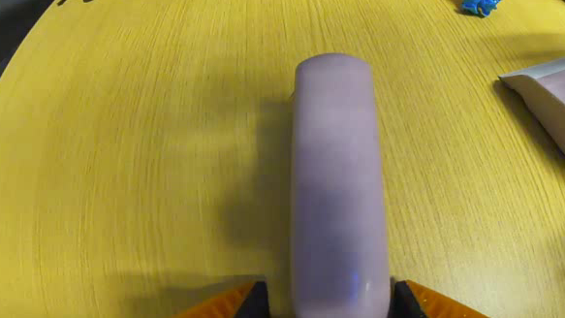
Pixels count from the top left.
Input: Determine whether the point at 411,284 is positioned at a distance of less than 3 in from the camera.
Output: no
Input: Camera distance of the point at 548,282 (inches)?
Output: 4.5 in
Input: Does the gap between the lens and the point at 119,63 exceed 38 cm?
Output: no
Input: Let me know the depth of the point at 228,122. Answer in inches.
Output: 7.5 in
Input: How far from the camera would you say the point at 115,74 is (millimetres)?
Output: 229 mm
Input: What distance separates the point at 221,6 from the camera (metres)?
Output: 0.248 m
